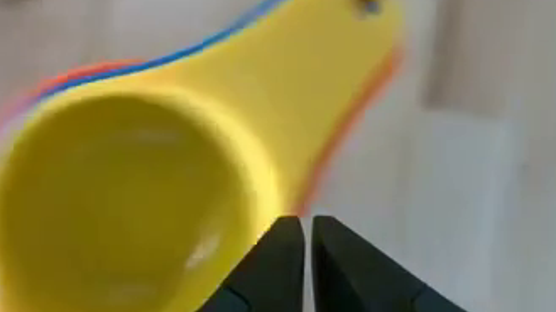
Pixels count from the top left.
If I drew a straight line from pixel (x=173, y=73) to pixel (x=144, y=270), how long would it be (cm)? They're about 6 centimeters apart.
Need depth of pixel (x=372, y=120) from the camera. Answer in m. Roughly 0.22 meters.
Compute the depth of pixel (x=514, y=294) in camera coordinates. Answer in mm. It's roughly 239 millimeters from the lens.
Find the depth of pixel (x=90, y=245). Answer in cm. 15 centimeters from the camera.
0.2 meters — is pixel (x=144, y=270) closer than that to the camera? yes
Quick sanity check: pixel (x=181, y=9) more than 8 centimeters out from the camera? yes
